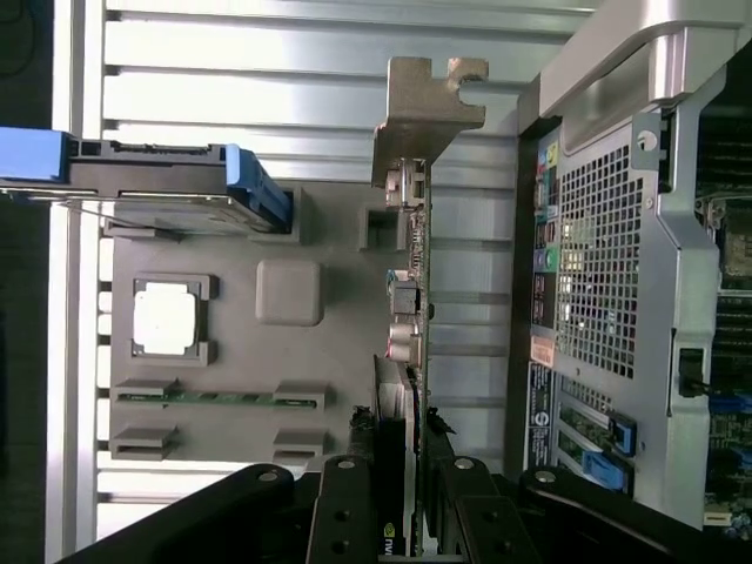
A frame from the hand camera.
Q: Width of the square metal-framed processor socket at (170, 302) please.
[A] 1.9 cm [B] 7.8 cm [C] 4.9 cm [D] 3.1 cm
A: C
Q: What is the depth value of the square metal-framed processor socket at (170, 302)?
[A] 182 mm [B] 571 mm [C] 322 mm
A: C
